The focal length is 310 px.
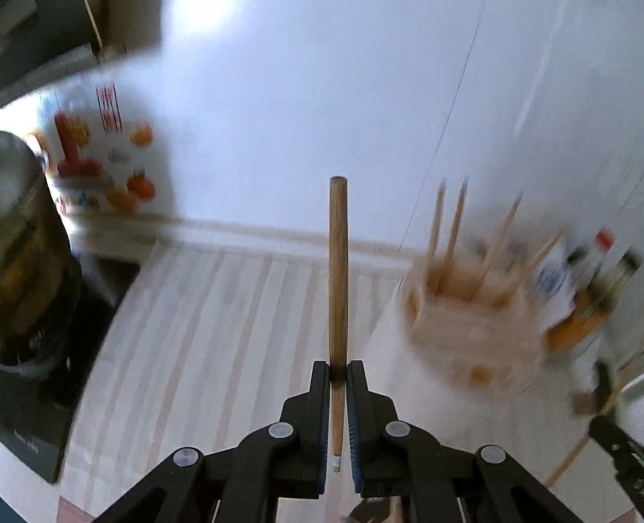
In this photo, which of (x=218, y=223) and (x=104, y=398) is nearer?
(x=104, y=398)

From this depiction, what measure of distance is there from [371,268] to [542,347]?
32.8 cm

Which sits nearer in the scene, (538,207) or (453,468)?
(453,468)

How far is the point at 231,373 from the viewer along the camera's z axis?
0.368 metres

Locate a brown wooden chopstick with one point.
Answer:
(338, 269)

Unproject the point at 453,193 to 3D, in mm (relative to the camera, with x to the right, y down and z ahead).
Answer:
(181, -97, 395)

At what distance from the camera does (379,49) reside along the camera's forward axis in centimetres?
27.2

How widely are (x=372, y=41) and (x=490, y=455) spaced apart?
35.6cm

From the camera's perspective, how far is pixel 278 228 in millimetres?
487

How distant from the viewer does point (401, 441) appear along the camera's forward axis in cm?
6.8

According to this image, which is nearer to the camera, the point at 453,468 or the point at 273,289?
the point at 453,468

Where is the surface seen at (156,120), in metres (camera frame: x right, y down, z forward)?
(-0.234, -0.205, 0.359)

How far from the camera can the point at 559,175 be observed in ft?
1.079

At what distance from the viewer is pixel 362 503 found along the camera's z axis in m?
0.266

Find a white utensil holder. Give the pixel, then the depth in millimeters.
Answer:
[464, 350], 197 millimeters

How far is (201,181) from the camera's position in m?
0.435

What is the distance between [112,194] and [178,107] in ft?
0.792

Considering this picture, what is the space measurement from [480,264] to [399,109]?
0.659 feet

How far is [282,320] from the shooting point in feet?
1.418

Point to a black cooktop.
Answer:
(22,400)
